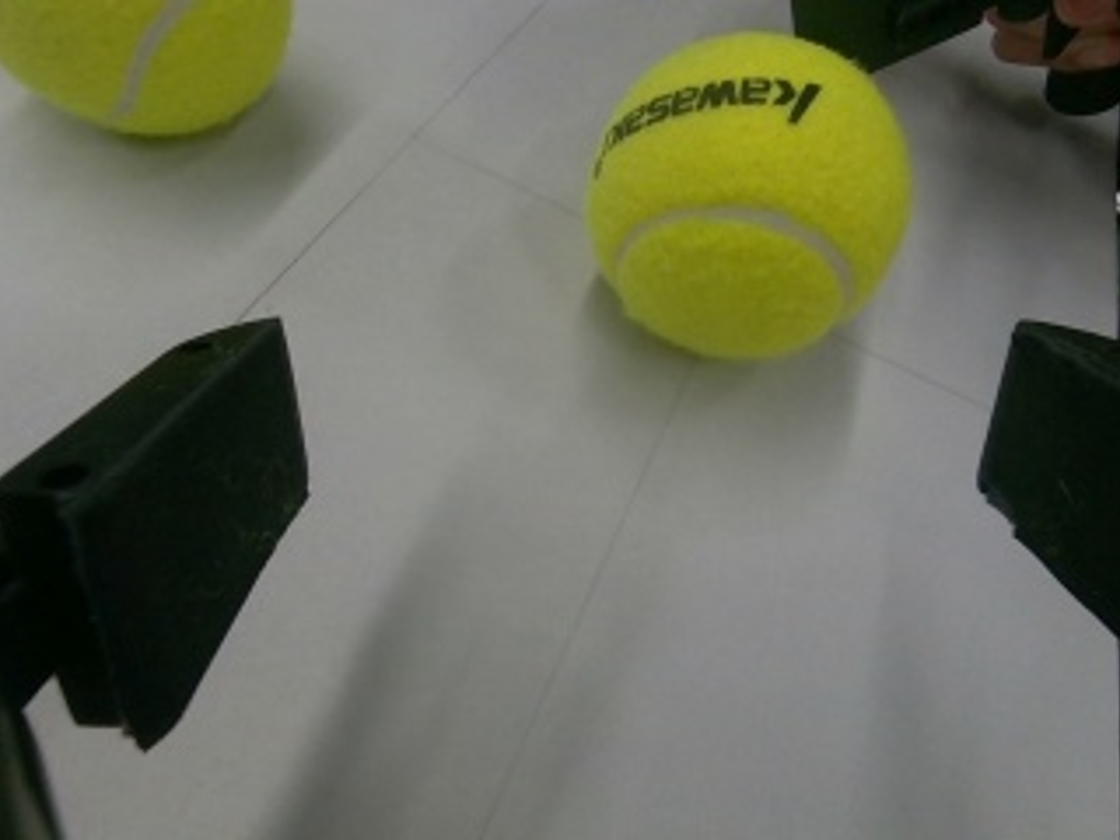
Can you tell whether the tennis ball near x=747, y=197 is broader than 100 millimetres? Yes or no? no
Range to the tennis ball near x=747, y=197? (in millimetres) 133
